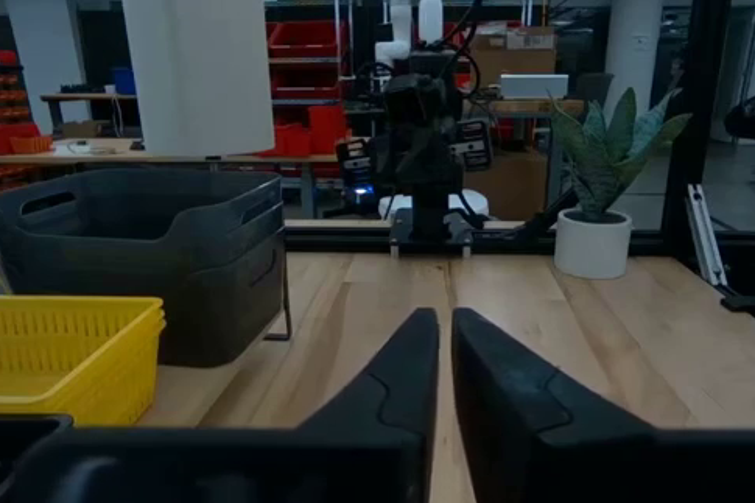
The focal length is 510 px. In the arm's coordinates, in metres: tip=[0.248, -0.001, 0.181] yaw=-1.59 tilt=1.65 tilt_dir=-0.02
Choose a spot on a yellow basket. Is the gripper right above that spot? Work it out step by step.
Yellow basket: at (5, 354)
Going straight down, the gripper lands: below the image
Gap right in the image ≈ -0.289 m
Gap up in the image ≈ 0.214 m
Image right, in the arm's axes = (cos(yaw), sin(yaw)) = (cos(-1.59), sin(-1.59)) = (-0.019, -1.000)
Image up, in the arm's axes = (-sin(yaw), cos(yaw)) = (1.000, -0.019)
Move = gap right · image right + gap up · image up = -0.289 · (-0.019, -1.000) + 0.214 · (1.000, -0.019) = (0.219, 0.285) m
Target = tip + move = (0.248, -0.001) + (0.219, 0.285) = (0.467, 0.284) m
Length of the move = √(0.219² + 0.285²) = 0.359 m
Lined up (within 0.02 m)? 0.359 ≥ 0.02, so no
